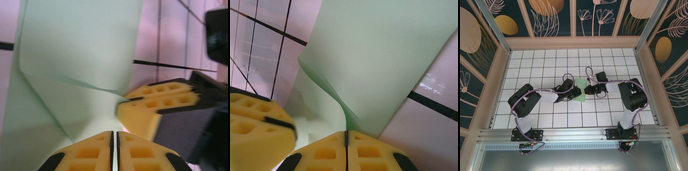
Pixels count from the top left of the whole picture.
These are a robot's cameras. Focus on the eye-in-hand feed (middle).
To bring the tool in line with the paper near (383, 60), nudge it right.
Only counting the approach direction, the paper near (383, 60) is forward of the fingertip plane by 0.4 in.
